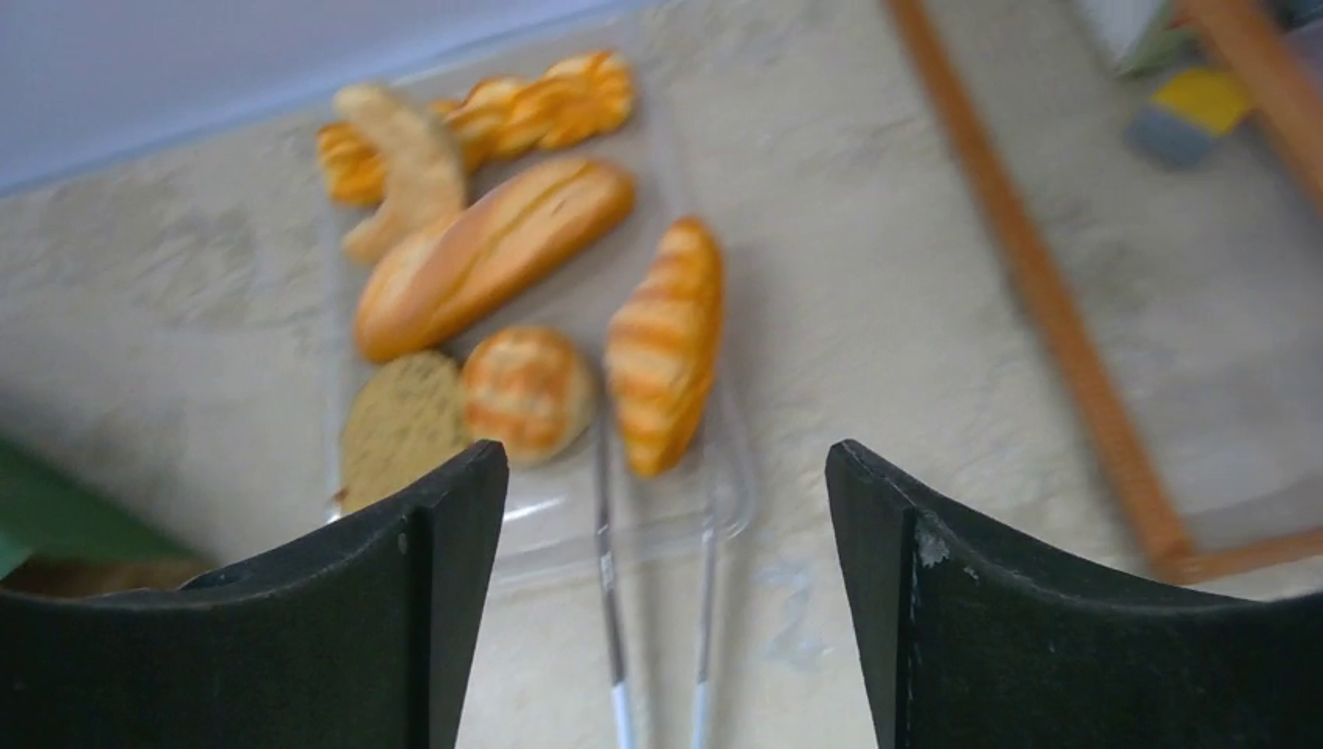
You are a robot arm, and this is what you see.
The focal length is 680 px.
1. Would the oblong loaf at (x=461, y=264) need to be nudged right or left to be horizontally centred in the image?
right
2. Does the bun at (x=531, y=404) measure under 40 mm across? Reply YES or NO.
NO
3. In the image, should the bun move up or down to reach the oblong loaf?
up
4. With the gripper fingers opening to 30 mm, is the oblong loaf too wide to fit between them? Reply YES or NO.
YES
